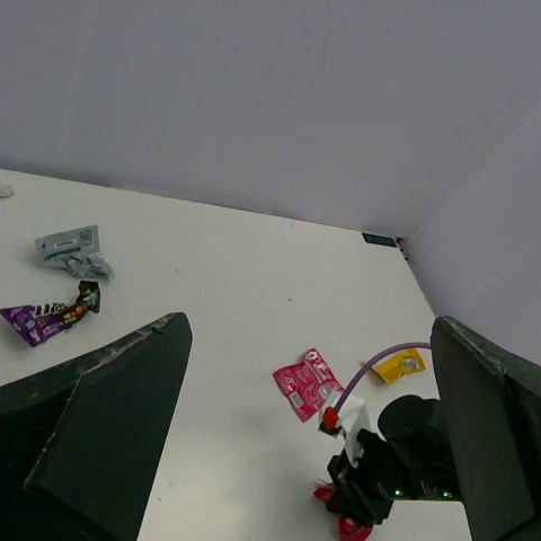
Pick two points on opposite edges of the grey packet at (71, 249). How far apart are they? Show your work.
True size: about 7.0 cm
Edges: (68, 231), (78, 278)
Size in pixels = sqrt((78 - 68)^2 + (278 - 231)^2) = 48 px
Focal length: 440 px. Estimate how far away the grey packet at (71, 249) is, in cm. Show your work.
Distance from the camera = focal length * true size / size in pixels = 440 * 7.0 / 48 = 64.2 cm
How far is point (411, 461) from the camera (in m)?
0.458
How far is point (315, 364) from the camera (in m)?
0.738
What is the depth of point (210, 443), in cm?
57.3
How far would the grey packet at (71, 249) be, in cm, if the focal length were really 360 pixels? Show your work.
Distance from the camera = focal length * true size / size in pixels = 360 * 7.0 / 48 = 52.5 cm
